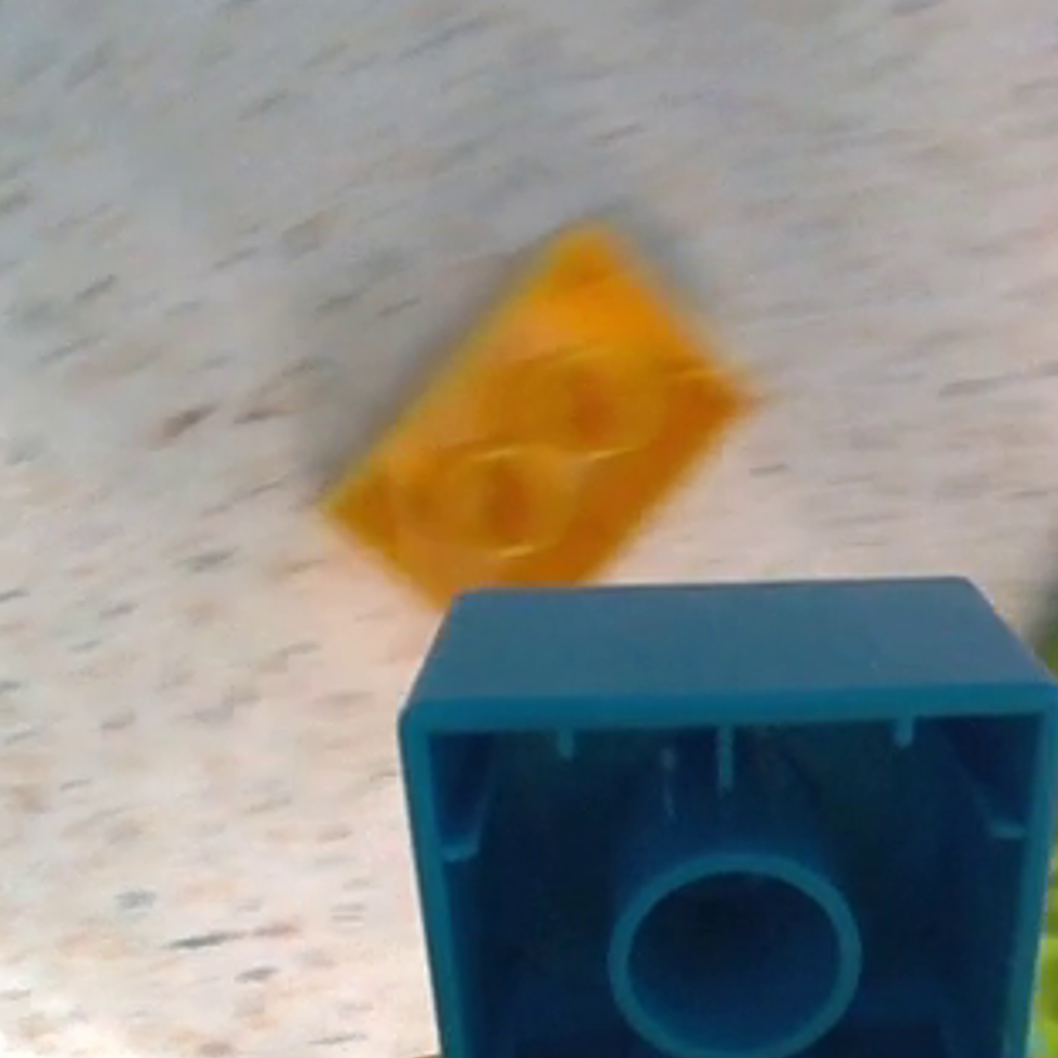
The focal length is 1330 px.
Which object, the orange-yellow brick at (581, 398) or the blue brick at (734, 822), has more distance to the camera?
The orange-yellow brick.
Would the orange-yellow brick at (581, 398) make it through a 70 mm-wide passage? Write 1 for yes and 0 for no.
1
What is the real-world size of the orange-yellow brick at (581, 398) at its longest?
46 mm.
